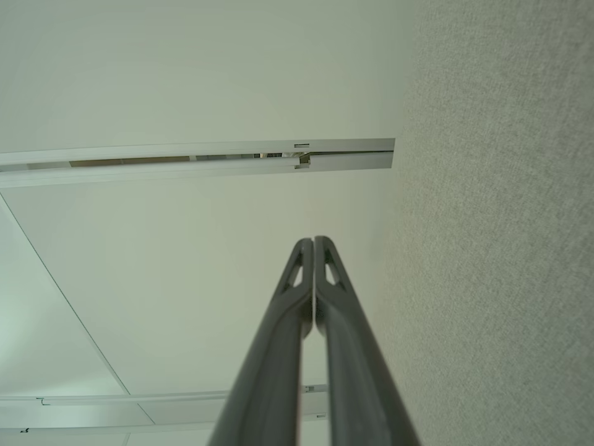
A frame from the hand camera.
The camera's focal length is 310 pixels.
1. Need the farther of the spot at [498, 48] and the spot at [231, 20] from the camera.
That's the spot at [231, 20].
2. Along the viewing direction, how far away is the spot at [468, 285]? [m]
About 0.227 m.
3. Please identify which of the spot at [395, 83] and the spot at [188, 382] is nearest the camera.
Pretty sure it's the spot at [395, 83].
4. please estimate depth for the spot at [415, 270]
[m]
The spot at [415, 270] sits about 0.325 m away.
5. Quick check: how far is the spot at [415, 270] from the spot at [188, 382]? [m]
About 1.202 m apart.
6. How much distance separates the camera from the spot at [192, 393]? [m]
1.254 m or so.
